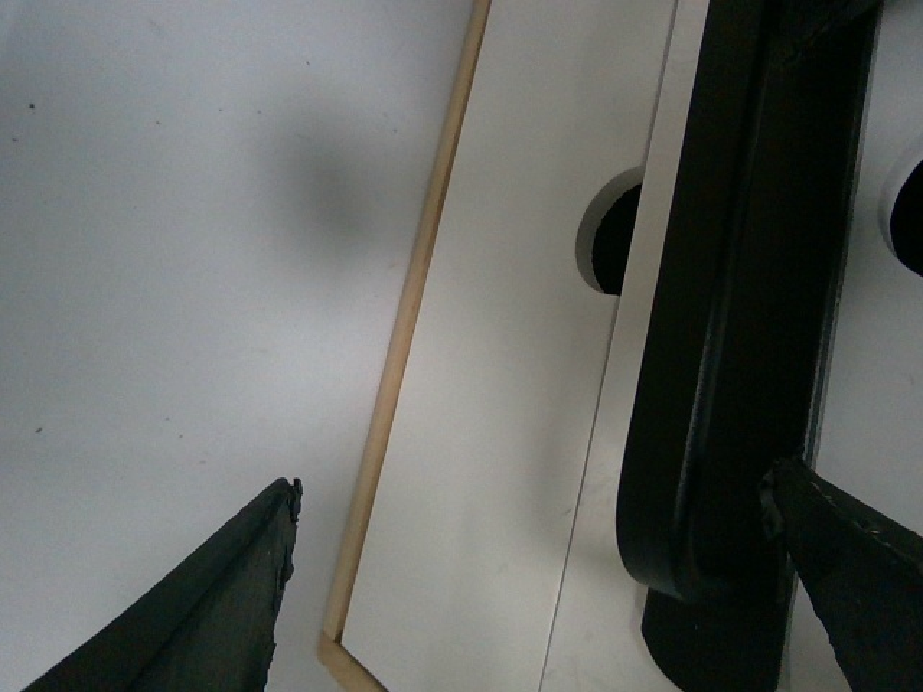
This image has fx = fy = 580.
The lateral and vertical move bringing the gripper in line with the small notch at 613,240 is 3.7 centimeters right and 1.4 centimeters up.
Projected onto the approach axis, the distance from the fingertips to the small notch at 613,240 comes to 8.8 centimeters.
